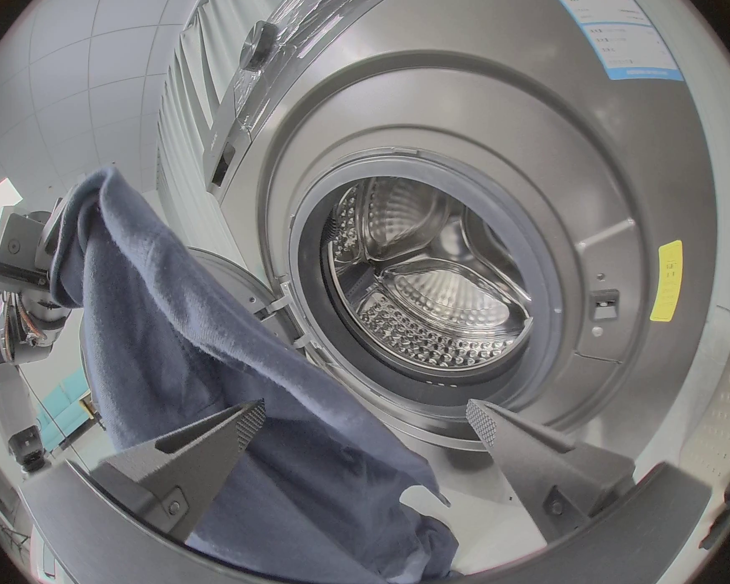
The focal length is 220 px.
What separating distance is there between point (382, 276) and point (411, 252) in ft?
0.391

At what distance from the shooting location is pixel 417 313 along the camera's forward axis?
526 millimetres

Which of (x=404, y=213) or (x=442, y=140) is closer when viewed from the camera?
(x=442, y=140)

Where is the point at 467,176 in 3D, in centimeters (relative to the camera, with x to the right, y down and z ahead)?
(6.8, -7.6, 12.5)

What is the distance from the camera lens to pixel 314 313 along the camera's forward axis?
1.093 ft

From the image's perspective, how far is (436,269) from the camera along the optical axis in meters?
0.500

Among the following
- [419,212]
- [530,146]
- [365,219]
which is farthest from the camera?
[365,219]

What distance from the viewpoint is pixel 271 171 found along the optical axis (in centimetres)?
23.7

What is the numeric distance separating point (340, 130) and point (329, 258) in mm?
218

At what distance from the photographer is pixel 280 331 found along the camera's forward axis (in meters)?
0.337

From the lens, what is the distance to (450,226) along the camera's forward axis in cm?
42.4

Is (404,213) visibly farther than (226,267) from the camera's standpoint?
Yes

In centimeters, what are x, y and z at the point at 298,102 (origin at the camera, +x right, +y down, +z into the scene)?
(-6.2, -17.8, 15.8)

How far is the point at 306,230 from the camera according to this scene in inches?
10.00

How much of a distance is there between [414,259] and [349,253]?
16.7 cm

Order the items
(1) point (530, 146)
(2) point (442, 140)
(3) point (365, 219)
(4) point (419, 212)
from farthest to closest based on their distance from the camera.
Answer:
(3) point (365, 219) → (4) point (419, 212) → (2) point (442, 140) → (1) point (530, 146)

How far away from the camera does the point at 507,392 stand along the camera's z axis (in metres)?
0.181

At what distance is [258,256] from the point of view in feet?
1.136

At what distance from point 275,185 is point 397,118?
180 millimetres

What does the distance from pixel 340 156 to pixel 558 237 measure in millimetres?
184

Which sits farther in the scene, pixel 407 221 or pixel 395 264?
pixel 395 264

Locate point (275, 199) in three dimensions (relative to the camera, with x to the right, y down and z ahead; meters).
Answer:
(-0.119, -0.123, 0.263)

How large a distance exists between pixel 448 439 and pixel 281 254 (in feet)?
1.237
